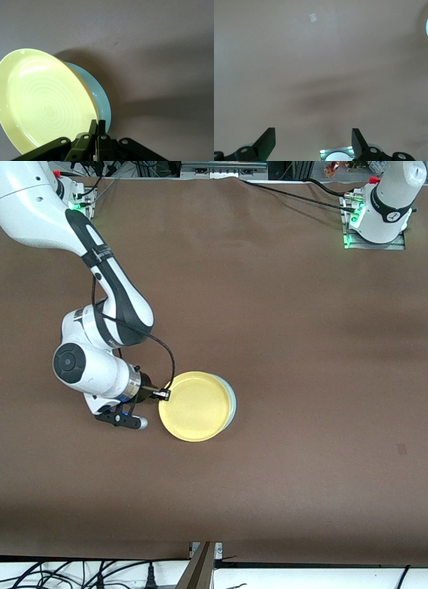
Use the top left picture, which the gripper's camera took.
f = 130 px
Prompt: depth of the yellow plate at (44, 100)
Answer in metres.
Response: roughly 0.201 metres

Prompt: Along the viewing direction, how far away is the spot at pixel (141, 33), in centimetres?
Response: roughly 17.3 centimetres

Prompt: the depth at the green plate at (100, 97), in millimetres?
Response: roughly 213 millimetres

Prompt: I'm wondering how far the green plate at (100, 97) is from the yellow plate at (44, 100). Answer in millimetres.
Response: roughly 88 millimetres

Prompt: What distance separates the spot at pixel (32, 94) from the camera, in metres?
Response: roughly 0.205 metres

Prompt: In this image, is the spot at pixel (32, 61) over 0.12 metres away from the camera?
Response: yes

